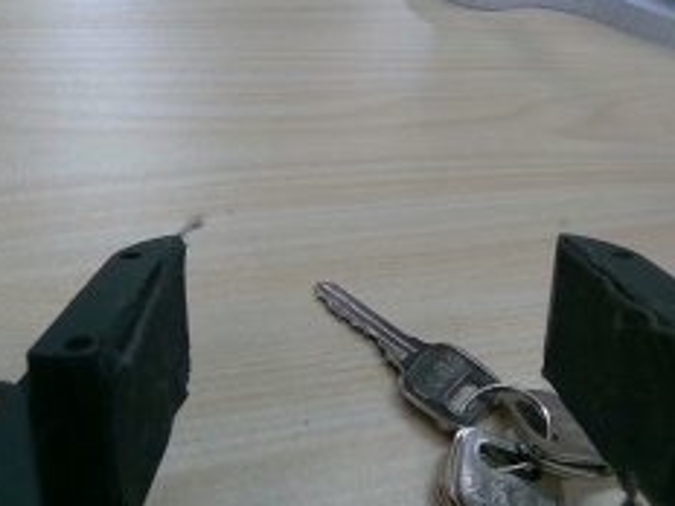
Looking at this photo, what's the depth of the keys at (x=466, y=446)? No need to be exact. Reply in plain English.
The keys at (x=466, y=446) sits about 0.14 meters away.
Looking at this photo, what's the depth of the spot at pixel (x=432, y=79)? No need to be exact. Reply in plain English.
Somewhere near 0.27 meters.
Checking: how far is the spot at pixel (x=205, y=242) from the keys at (x=466, y=446)? No need to be exact. Reply in plain English.
0.08 meters or so.
